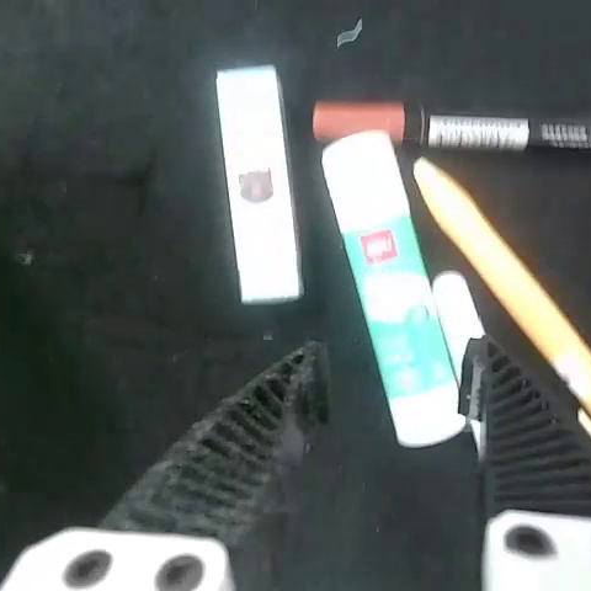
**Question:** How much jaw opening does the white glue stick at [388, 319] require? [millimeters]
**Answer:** Approx. 19 millimeters.

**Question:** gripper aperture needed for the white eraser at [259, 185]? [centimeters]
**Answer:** Approx. 1.7 centimeters.

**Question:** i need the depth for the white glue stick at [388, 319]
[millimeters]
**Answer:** Approx. 151 millimeters.

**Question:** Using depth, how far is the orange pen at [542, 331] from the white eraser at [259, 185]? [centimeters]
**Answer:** Approx. 8.9 centimeters.

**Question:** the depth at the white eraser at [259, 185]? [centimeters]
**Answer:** Approx. 15.2 centimeters.

